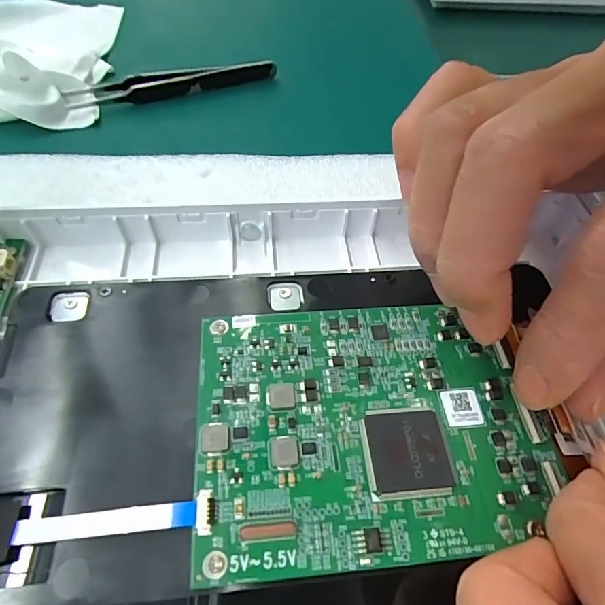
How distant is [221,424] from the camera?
0.367 feet

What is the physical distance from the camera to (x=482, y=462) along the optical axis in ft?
0.361

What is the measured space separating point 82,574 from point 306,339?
79 millimetres

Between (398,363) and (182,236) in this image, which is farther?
(182,236)

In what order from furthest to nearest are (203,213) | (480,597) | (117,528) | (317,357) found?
1. (203,213)
2. (317,357)
3. (117,528)
4. (480,597)

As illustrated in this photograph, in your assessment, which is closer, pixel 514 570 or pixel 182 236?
pixel 514 570

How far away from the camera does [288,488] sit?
104 millimetres

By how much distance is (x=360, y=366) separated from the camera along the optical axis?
0.124 m

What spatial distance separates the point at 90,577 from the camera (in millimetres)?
96

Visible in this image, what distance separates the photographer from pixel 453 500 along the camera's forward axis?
0.105 metres

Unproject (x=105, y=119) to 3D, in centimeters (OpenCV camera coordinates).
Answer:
(-10.5, -9.7, 22.5)

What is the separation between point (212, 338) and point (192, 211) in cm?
5.1

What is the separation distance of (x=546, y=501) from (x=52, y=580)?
0.118 meters

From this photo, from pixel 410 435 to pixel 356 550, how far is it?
3.1 cm

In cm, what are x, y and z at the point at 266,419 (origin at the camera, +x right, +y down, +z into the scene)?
(-1.0, 3.1, 11.4)

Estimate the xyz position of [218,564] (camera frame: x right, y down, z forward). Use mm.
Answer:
(-19, 59, 95)

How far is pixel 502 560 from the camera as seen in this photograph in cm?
8.0

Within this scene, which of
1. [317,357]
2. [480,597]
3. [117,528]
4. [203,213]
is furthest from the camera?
[203,213]

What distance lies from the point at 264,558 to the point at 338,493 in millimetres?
22

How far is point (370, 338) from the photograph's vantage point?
13.0 centimetres

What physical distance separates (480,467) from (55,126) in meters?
0.239

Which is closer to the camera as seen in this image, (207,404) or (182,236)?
(207,404)

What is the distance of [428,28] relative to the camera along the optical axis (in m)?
0.402
